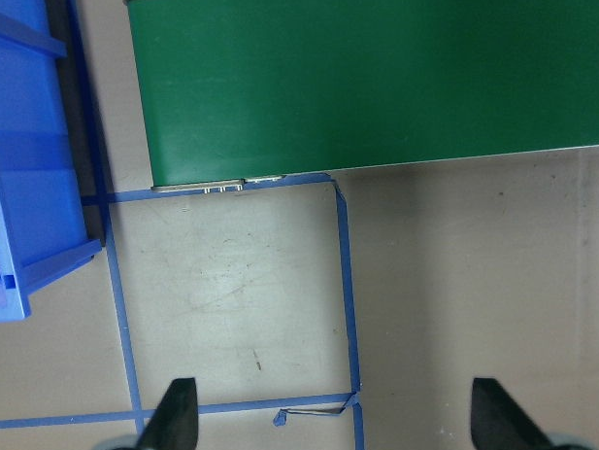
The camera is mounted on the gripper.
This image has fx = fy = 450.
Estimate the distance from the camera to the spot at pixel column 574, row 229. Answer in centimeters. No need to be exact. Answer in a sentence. The spot at pixel column 574, row 229 is at a depth of 45 cm.
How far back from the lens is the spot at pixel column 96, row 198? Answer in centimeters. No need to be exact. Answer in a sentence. The image puts the spot at pixel column 96, row 198 at a depth of 45 cm.
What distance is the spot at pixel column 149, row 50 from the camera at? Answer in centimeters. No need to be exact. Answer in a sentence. The z-distance from the camera to the spot at pixel column 149, row 50 is 36 cm.
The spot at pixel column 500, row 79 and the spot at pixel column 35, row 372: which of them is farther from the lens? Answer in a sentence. Of the spot at pixel column 500, row 79 and the spot at pixel column 35, row 372, the one sitting further away is the spot at pixel column 35, row 372.
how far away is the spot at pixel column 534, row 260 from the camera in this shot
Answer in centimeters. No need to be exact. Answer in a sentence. Seen from the camera, the spot at pixel column 534, row 260 lies at a depth of 46 cm.
